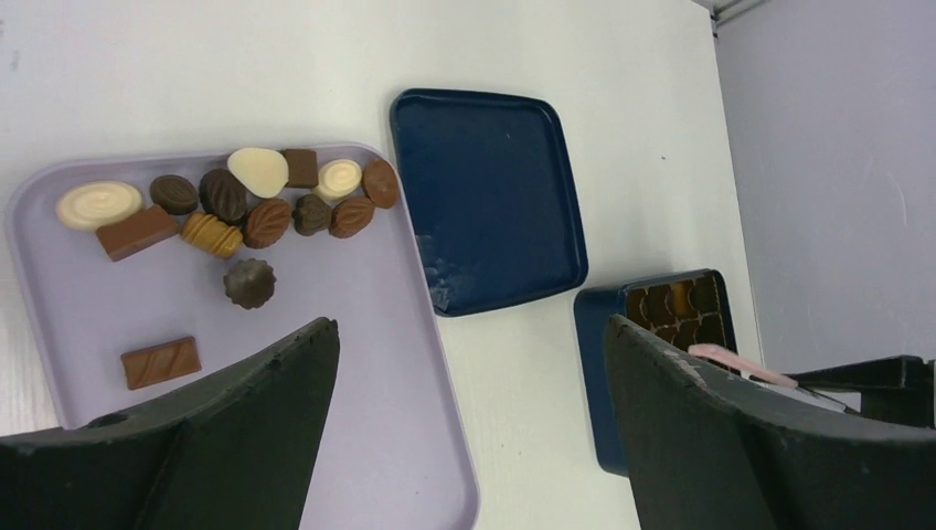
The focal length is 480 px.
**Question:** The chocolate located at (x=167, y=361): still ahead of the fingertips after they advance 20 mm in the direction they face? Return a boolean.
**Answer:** true

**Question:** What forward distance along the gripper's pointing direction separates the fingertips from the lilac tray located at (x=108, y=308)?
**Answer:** 66 mm

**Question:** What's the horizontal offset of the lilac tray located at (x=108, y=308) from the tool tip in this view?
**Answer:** left by 197 mm

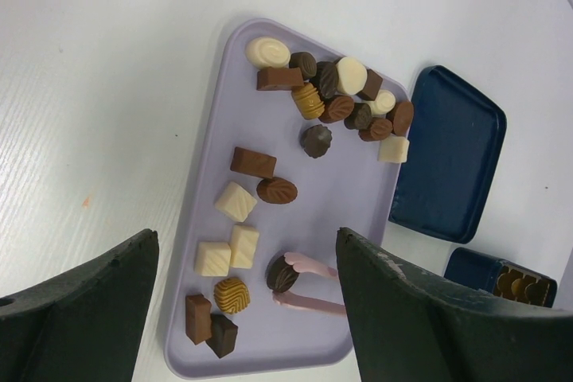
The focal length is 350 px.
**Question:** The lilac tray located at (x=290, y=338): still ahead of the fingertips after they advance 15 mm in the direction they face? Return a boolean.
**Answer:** true

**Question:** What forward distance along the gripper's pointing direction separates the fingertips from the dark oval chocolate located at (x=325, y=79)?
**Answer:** 189 mm

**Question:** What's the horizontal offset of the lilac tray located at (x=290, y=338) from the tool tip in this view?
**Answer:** right by 43 mm

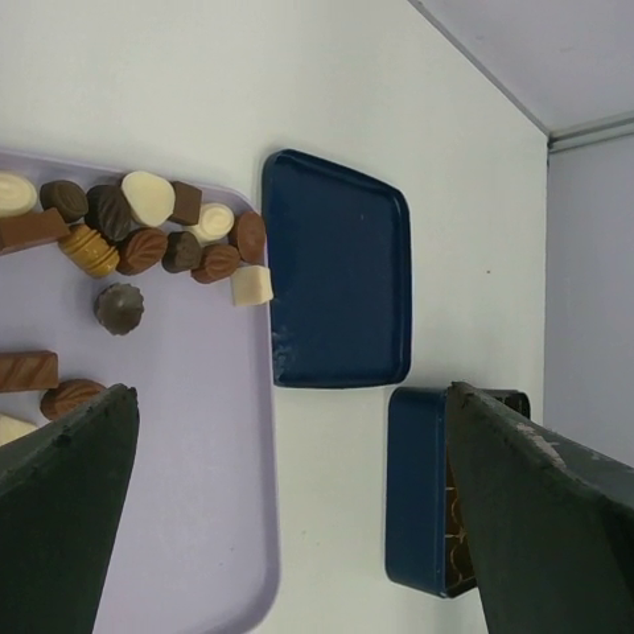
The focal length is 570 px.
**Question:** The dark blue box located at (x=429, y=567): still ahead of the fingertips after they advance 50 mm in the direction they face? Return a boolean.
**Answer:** true

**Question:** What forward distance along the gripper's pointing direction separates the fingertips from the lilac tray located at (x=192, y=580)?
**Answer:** 23 mm

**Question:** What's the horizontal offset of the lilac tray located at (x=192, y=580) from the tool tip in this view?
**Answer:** left by 66 mm

